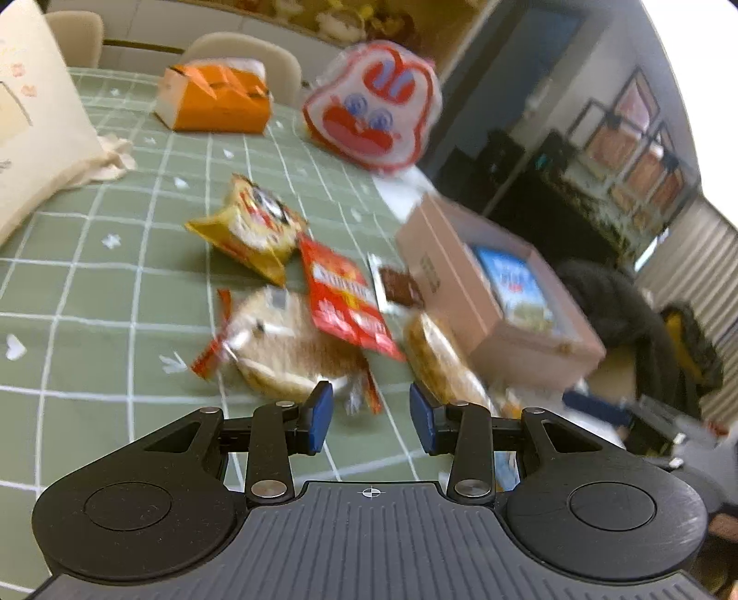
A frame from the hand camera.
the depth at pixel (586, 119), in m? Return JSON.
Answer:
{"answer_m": 1.849}
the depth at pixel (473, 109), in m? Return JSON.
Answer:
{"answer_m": 2.556}
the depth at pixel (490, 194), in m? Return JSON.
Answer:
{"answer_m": 2.235}
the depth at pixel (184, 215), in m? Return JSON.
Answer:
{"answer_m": 0.245}
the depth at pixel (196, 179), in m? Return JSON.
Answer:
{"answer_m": 0.289}
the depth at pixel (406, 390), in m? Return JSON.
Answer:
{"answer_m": 0.233}
